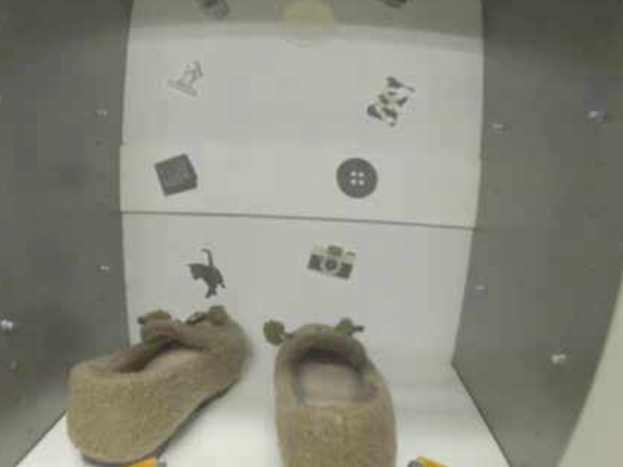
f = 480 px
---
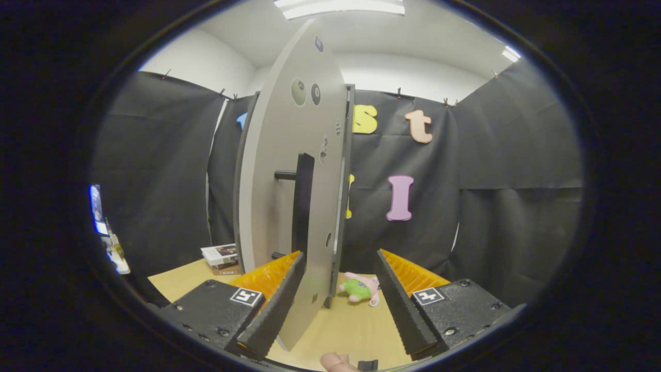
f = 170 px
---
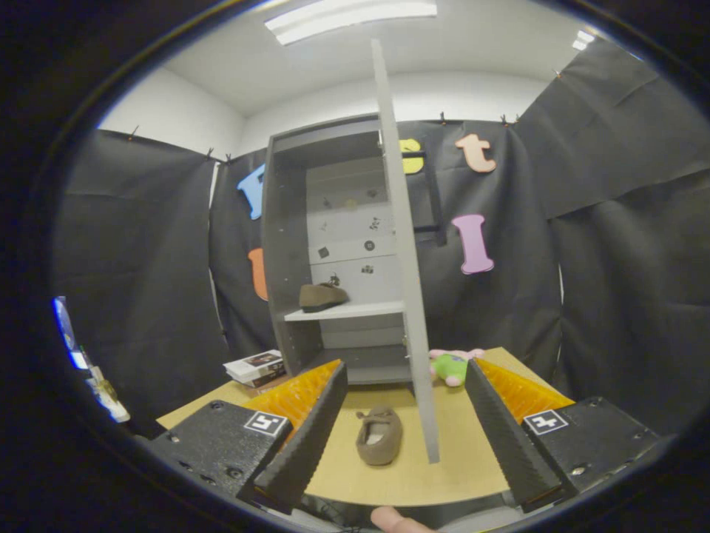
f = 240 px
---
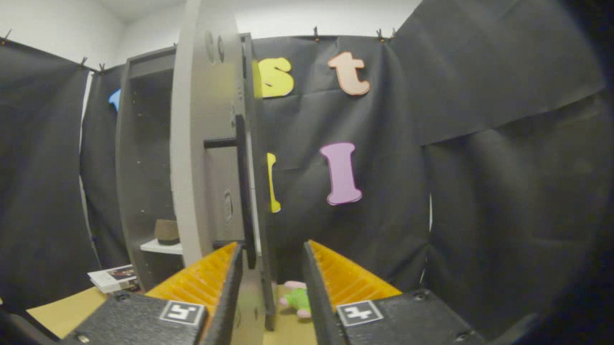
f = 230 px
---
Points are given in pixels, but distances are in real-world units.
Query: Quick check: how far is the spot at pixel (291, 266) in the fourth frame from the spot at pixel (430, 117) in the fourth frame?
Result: about 98.6 centimetres
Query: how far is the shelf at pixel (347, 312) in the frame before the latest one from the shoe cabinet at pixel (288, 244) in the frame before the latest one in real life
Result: about 32.6 centimetres
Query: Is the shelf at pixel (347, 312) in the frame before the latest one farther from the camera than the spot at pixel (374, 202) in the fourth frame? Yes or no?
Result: no
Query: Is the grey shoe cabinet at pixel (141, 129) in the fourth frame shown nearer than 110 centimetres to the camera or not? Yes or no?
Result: yes
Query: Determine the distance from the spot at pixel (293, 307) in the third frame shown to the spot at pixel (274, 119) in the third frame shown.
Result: about 207.8 centimetres
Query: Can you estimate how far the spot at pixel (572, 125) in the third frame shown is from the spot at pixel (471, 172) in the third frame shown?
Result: about 60.4 centimetres
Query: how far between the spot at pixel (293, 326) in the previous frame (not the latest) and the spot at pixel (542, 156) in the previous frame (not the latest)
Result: about 130.4 centimetres
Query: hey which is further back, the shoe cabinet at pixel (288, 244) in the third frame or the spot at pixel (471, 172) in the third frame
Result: the spot at pixel (471, 172) in the third frame
